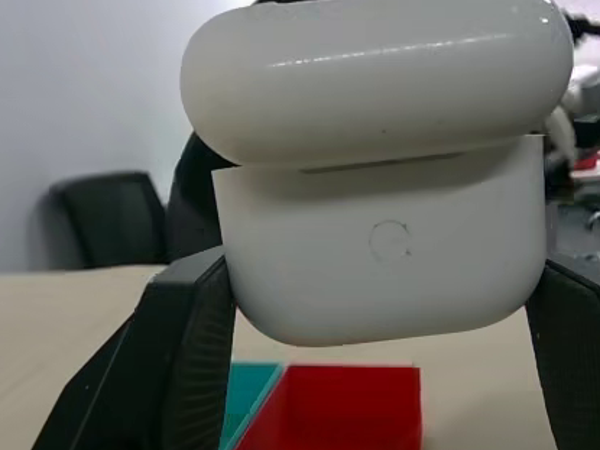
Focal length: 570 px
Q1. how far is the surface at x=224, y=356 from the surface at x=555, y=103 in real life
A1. ~6.0cm

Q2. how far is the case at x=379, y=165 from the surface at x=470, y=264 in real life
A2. ~2.0cm

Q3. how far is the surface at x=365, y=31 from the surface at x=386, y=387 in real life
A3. ~26.6cm

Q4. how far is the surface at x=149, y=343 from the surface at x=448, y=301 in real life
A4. ~4.3cm

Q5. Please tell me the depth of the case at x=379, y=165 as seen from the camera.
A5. ~8.3cm

